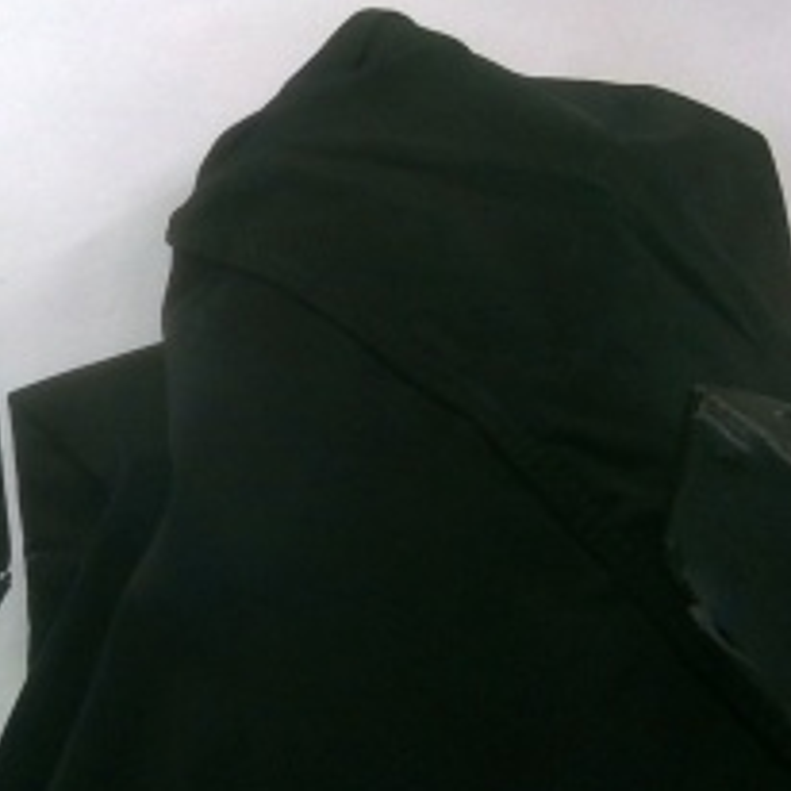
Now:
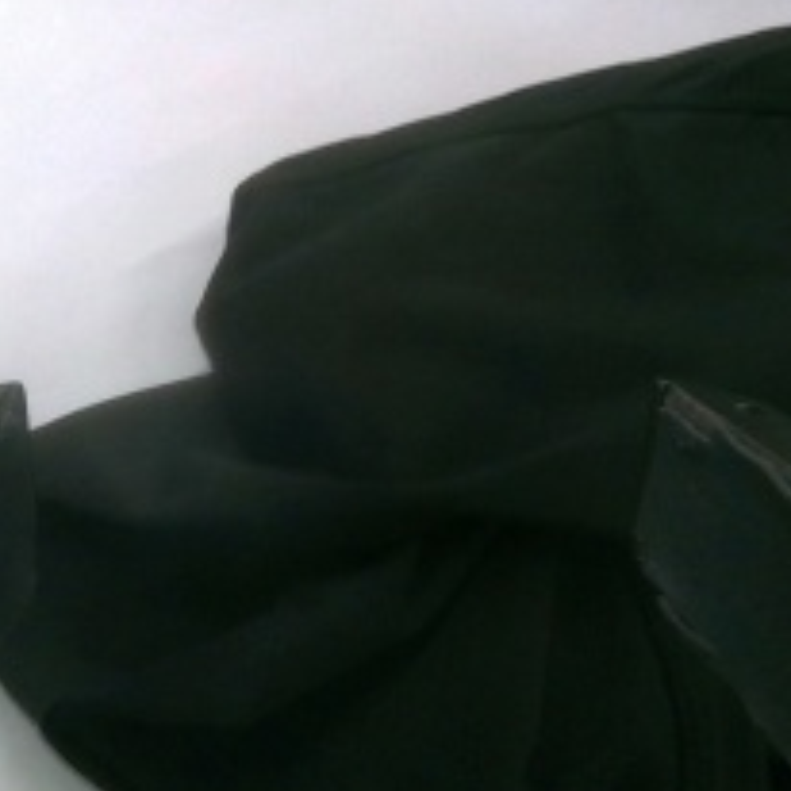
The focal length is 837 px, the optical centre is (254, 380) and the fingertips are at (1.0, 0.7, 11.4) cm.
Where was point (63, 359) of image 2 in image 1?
[85, 293]
